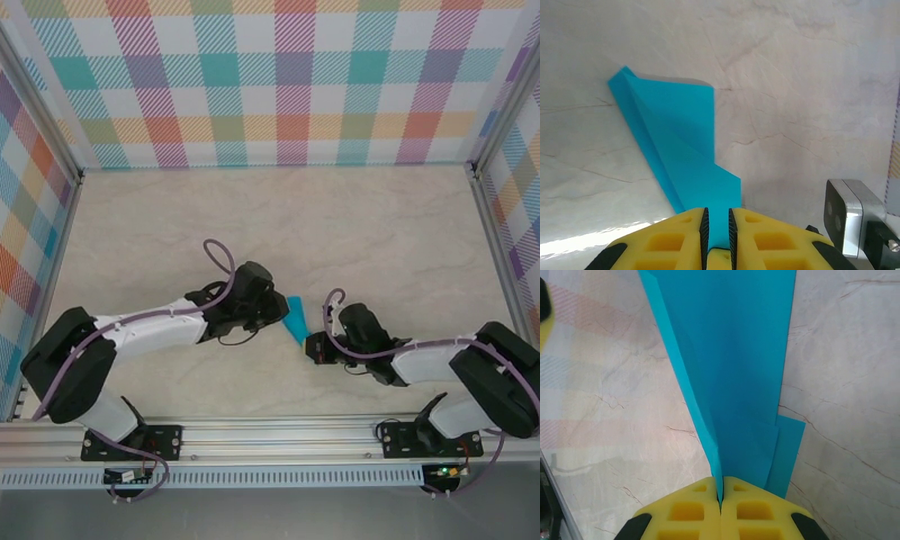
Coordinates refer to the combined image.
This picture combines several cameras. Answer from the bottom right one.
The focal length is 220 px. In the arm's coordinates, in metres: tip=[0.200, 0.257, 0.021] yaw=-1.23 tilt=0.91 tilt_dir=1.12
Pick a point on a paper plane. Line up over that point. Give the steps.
Paper plane: pixel (731, 371)
Where the gripper would land: (740, 483)
Offset right in the image ≈ -0.001 m
Offset up in the image ≈ 0.053 m
Image right, in the arm's axes = (cos(yaw), sin(yaw)) = (cos(-1.23), sin(-1.23)) = (0.334, -0.942)
Image up, in the arm's axes = (-sin(yaw), cos(yaw)) = (0.942, 0.334)
Move = offset right · image right + offset up · image up = -0.001 · (0.334, -0.942) + 0.053 · (0.942, 0.334) = (0.050, 0.019) m
Goal = tip + move = (0.200, 0.257) + (0.050, 0.019) = (0.250, 0.276) m
Length of the move = √(0.050² + 0.019²) = 0.053 m
Lined up to begin with (within 0.02 m)? 0.053 ≥ 0.02, so no
